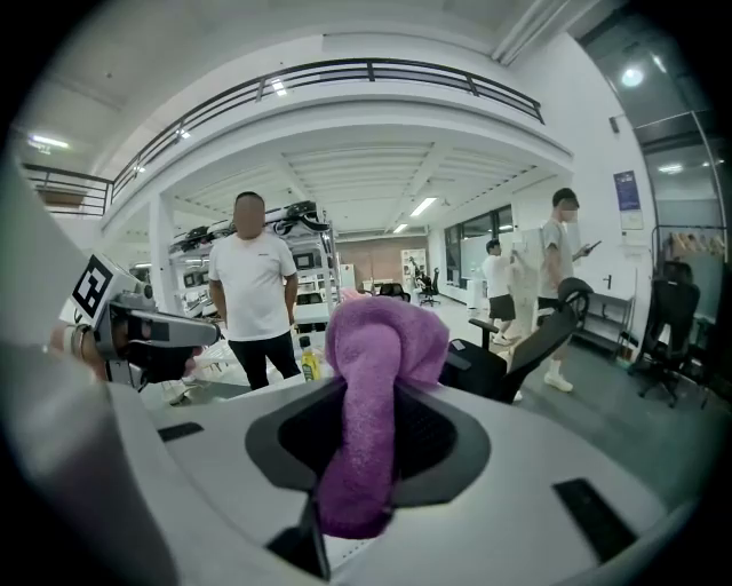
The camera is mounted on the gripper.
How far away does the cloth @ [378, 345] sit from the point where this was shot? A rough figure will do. The depth is 10 centimetres.
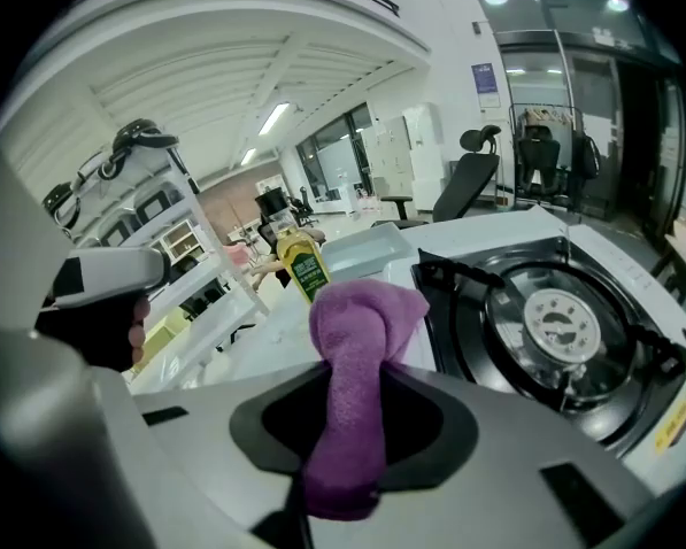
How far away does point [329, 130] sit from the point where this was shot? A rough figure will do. The depth is 391 centimetres.
